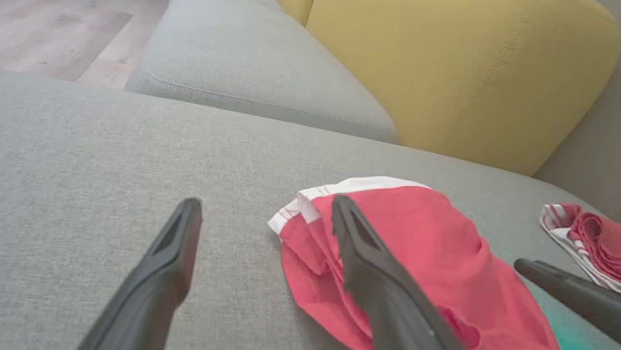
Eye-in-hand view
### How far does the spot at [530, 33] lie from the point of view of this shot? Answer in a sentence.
The spot at [530, 33] is at a depth of 61.5 cm.

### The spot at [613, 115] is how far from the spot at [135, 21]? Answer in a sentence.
The straight-line distance between the spot at [135, 21] and the spot at [613, 115] is 219.8 cm.

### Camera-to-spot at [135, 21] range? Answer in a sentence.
The camera sees the spot at [135, 21] at a depth of 189.5 cm.

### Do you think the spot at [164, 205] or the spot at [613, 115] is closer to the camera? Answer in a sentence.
Between the spot at [164, 205] and the spot at [613, 115], the one closer to the camera is the spot at [164, 205].

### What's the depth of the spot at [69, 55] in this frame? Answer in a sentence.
The camera sees the spot at [69, 55] at a depth of 123.0 cm.

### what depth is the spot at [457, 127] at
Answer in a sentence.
In camera coordinates, the spot at [457, 127] has a depth of 70.5 cm.

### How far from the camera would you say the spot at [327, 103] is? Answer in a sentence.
In camera coordinates, the spot at [327, 103] has a depth of 67.0 cm.

